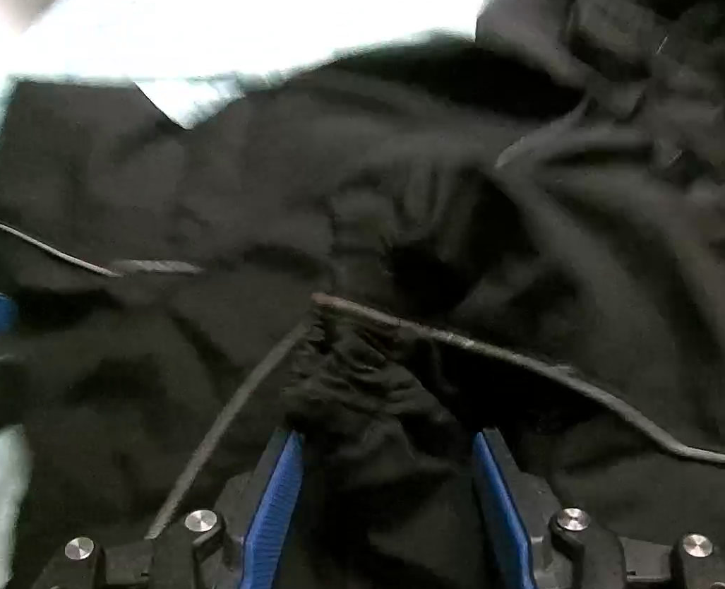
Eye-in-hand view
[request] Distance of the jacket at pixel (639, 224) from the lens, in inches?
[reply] 5.3 in
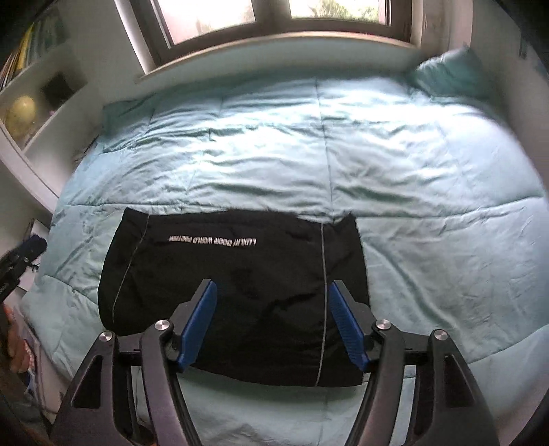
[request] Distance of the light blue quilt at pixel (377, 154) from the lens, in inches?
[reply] 20.2 in
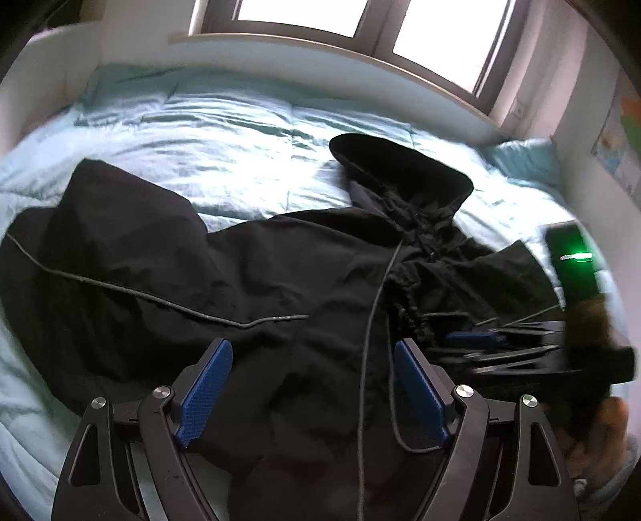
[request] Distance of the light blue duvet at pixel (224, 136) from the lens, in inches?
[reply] 14.7 in
